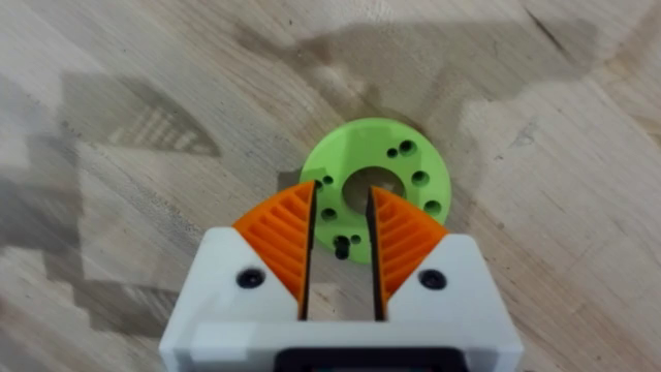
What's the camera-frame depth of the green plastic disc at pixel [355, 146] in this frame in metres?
0.214 m

